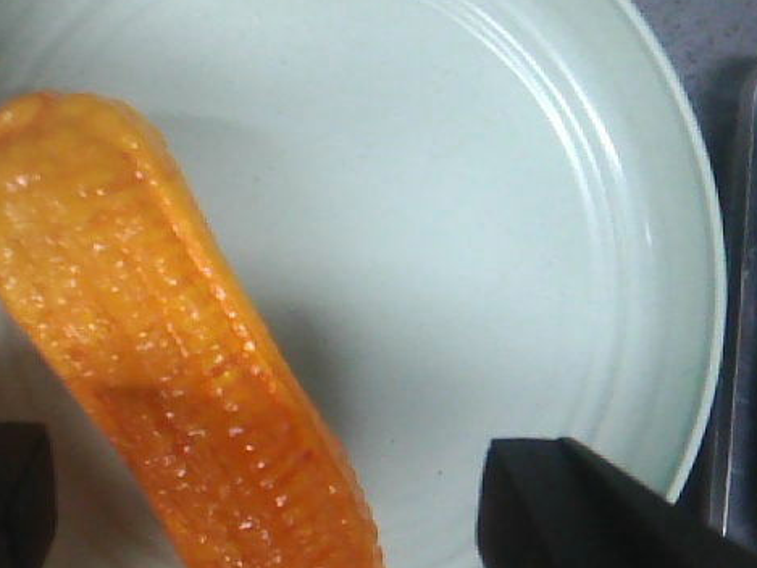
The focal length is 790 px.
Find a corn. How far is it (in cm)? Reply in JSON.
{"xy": [75, 210], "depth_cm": 13.9}
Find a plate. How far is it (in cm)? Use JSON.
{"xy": [441, 152], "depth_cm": 21.1}
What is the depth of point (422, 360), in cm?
20.6
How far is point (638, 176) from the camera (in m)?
0.21
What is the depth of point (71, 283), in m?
0.14
